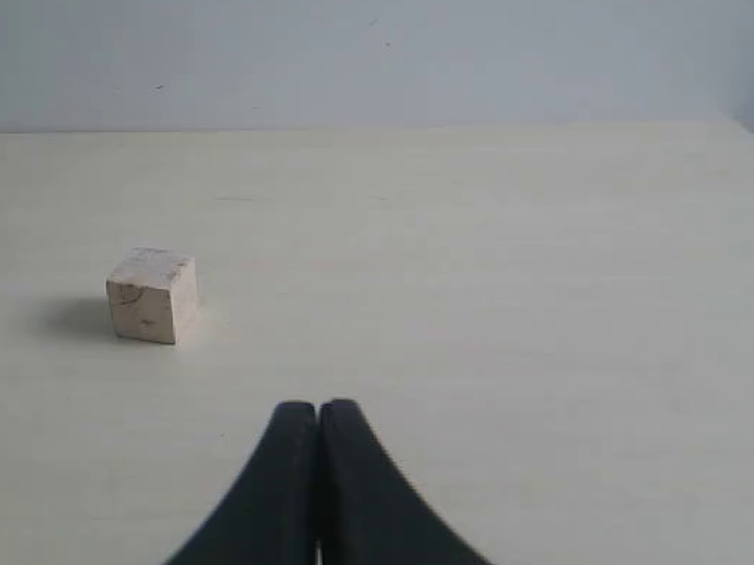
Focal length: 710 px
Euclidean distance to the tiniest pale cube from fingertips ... 11.6 inches.
